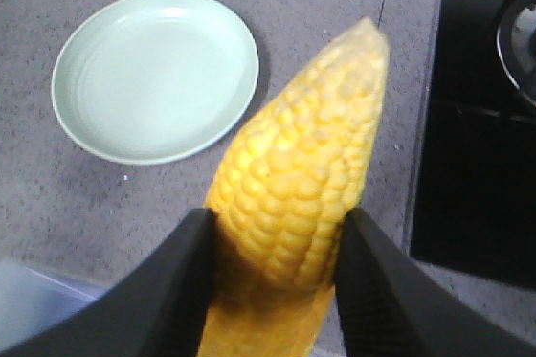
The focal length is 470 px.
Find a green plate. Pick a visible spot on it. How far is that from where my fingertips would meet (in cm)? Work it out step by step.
Where the fingertips would meet: at (278, 244), depth ≈ 12.0 cm
Green plate: at (155, 73), depth ≈ 47.8 cm
Forward = object depth - fingertip depth = 47.8 - 12.0 = 35.8 cm
Right of the fingertips ≈ -12.3 cm
Down from the fingertips ≈ -8.3 cm
Straight-line distance = sqrt(forward^2 + right^2 + down^2) = sqrt(35.8^2 + (-12.3)^2 + (-8.3)^2) = 38.8 cm
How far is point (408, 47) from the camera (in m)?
0.494
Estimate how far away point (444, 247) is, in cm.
39.0
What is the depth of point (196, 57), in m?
0.485
